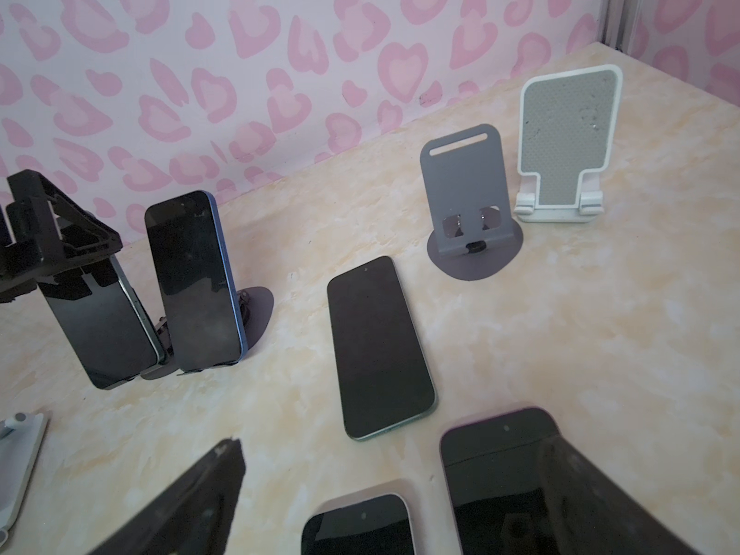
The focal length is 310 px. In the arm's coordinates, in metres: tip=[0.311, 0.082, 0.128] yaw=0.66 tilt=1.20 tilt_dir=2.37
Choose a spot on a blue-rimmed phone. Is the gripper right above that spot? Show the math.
Blue-rimmed phone: pixel (197, 283)
Spot straight below the gripper: (452, 504)
Gap right in the image ≈ -0.196 m
Gap up in the image ≈ 0.156 m
Image right, in the arm's axes = (cos(yaw), sin(yaw)) = (cos(0.66), sin(0.66)) = (0.790, 0.613)
Image up, in the arm's axes = (-sin(yaw), cos(yaw)) = (-0.613, 0.790)
Move = gap right · image right + gap up · image up = -0.196 · (0.790, 0.613) + 0.156 · (-0.613, 0.790) = (-0.250, 0.003) m
Target = tip + move = (0.311, 0.082) + (-0.250, 0.003) = (0.061, 0.085) m
Distance to move = √((-0.250)² + 0.003²) = 0.250 m
Lined up (within 0.02 m)? 0.250 ≥ 0.02, so no
